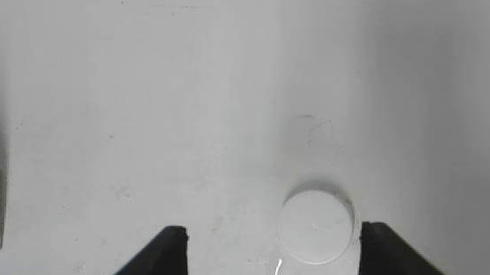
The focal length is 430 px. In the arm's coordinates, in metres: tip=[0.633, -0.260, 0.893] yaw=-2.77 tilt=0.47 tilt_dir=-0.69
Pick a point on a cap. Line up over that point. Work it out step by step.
Cap: at (318, 226)
Going straight down, the gripper lands at: (319, 211)
Offset right in the image: about -0.001 m
Offset up in the image: about -0.008 m
Image right, in the arm's axes = (cos(yaw), sin(yaw)) = (cos(-2.77), sin(-2.77)) = (-0.932, -0.363)
Image up, in the arm's axes = (-sin(yaw), cos(yaw)) = (0.363, -0.932)
Move = offset right * image right + offset up * image up = -0.001 * (-0.932, -0.363) + (-0.008) * (0.363, -0.932) = (-0.002, 0.008) m
New position = tip + move = (0.633, -0.260) + (-0.002, 0.008) = (0.631, -0.252) m
Distance to move = sqrt((-0.002)^2 + 0.008^2) = 0.008 m
Lined up already (within 0.02 m)? 0.008 < 0.02, so yes
